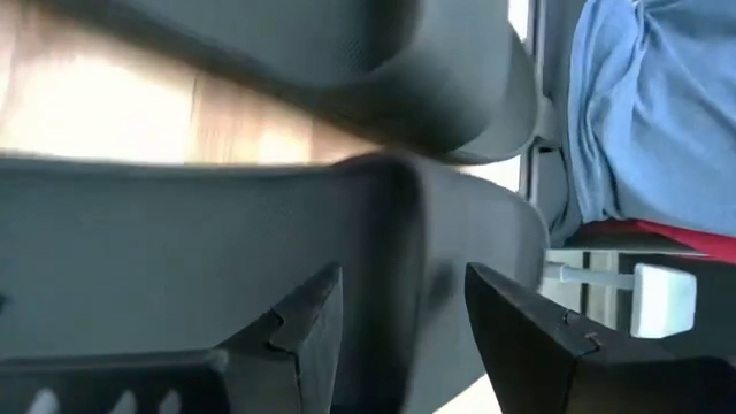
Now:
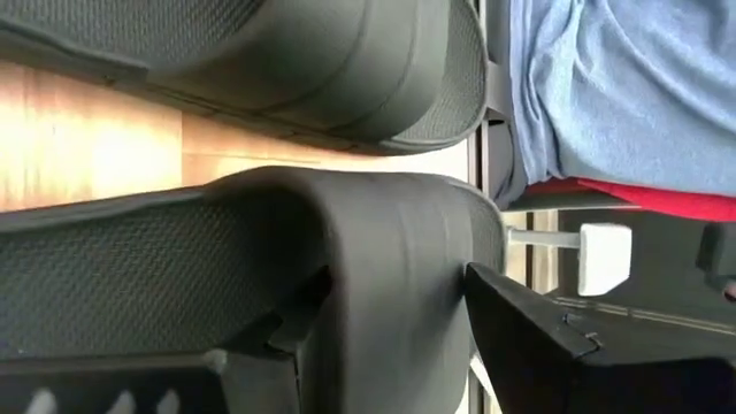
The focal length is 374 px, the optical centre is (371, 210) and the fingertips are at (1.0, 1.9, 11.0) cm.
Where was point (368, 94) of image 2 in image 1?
[449, 111]
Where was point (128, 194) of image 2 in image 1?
[279, 165]
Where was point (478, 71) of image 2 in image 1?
[530, 102]
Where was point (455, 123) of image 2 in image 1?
[511, 143]
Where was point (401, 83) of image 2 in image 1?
[472, 104]
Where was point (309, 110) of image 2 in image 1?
[408, 121]
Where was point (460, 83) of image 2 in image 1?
[516, 111]
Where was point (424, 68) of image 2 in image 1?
[488, 93]
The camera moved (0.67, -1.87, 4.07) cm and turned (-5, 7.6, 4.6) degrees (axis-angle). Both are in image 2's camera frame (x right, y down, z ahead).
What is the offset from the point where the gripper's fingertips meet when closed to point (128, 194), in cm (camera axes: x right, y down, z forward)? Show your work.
Match in image 1: (279, 165)
Lens distortion: small
With the camera's turn undone = (279, 165) rotated by (5, -7.6, -4.6) degrees = (218, 139)
Parallax in x = 218 − 128 = 90 px
Pixels from centre = 218 − 371 = -153 px
Depth = (focal length × move right − pixels from centre × move ahead) ÷ parallax = (374 × 0.67 − (-153) × 4.07) ÷ 90 = (250.58 − (-622.71)) ÷ 90 = 873.29 ÷ 90 = 9.7 cm
Right of the camera = (x − centre x) × depth ÷ focal length = (128 − 371) × 9.7 ÷ 374 = -6.3 cm
Down from the camera = (y − centre y) × depth ÷ focal length = (194 − 210) × 9.7 ÷ 374 = -0.4 cm
Offset = (right, down, depth) − fingertips = (-6.3, -0.4, 9.7) − (1.0, 1.9, 11.0) = (-7.3, -2.3, -1.3) cm
Between the fingers? no
